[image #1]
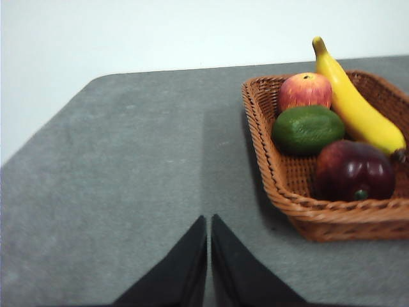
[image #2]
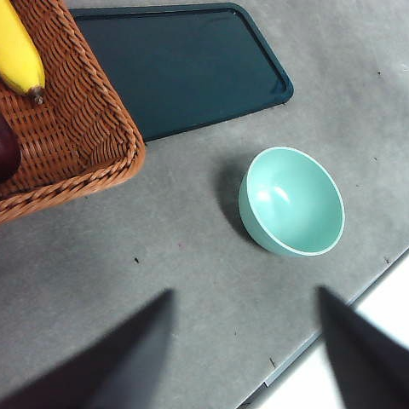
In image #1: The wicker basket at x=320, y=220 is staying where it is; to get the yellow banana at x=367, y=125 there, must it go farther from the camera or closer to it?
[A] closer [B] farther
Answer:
A
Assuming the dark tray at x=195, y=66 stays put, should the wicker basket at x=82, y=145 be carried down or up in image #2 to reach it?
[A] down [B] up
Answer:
B
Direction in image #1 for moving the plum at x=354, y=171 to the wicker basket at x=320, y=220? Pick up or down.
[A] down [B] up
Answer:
A
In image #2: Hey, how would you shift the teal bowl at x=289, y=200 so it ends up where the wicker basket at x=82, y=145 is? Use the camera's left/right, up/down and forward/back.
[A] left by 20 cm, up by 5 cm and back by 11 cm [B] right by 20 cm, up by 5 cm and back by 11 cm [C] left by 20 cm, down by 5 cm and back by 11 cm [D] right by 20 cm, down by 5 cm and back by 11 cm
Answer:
A
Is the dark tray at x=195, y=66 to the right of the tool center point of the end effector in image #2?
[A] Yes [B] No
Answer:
B
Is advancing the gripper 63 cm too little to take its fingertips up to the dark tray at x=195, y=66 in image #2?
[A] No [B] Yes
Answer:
A
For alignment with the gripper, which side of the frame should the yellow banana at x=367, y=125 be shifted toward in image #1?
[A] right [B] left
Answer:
B
